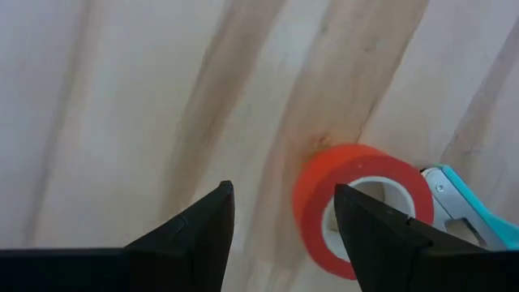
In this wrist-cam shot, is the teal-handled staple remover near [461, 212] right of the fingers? yes
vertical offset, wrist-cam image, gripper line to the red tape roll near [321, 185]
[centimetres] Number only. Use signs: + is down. -0.1
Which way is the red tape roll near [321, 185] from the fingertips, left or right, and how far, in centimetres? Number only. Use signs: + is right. +1.6
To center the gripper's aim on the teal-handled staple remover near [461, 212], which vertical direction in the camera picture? down
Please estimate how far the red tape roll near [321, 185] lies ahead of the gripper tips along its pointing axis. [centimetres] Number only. 0.6
